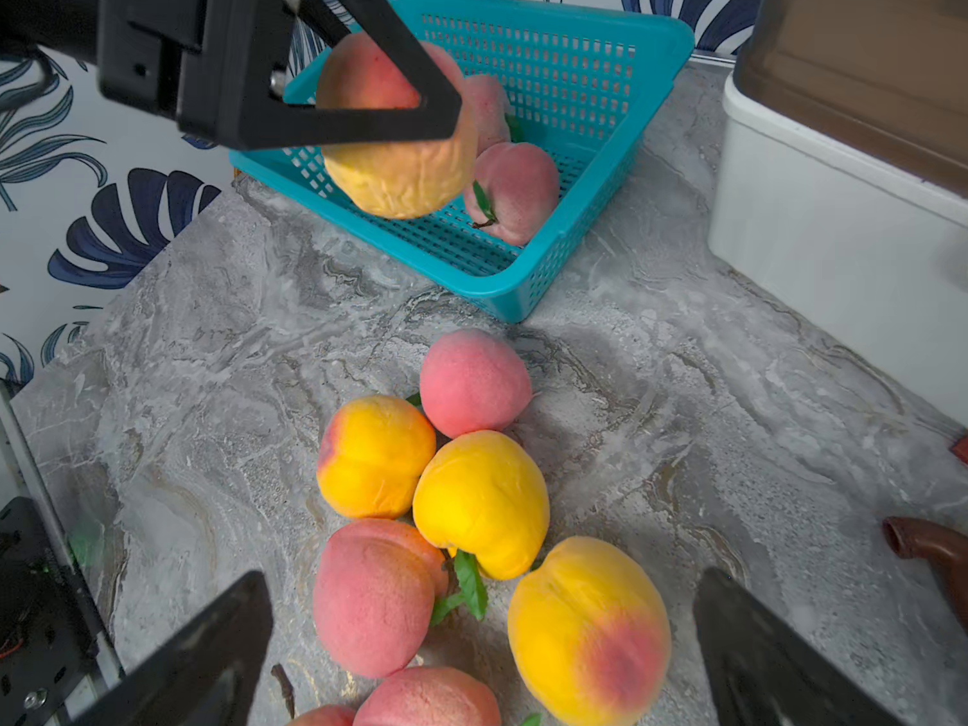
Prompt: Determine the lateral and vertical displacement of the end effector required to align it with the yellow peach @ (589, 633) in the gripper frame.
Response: Shift it 4.6 centimetres right and 10.8 centimetres down.

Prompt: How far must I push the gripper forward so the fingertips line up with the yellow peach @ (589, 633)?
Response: 6.0 centimetres more.

